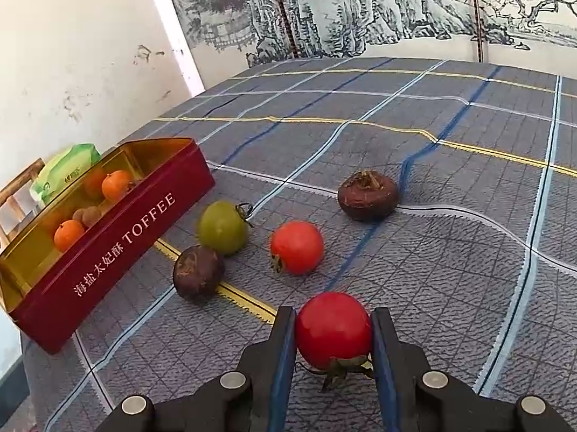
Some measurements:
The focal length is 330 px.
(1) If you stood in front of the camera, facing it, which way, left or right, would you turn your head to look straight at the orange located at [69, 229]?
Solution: right
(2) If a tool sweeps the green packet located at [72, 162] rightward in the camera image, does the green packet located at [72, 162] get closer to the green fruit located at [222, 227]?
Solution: yes
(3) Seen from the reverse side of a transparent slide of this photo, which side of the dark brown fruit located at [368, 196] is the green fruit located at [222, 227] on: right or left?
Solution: right
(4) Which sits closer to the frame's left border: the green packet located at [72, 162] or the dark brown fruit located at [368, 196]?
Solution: the green packet
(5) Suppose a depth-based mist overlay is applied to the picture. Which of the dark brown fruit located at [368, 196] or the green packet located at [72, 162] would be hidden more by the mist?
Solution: the green packet
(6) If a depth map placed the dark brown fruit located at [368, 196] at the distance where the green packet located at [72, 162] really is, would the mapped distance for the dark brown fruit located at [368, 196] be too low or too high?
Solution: too high
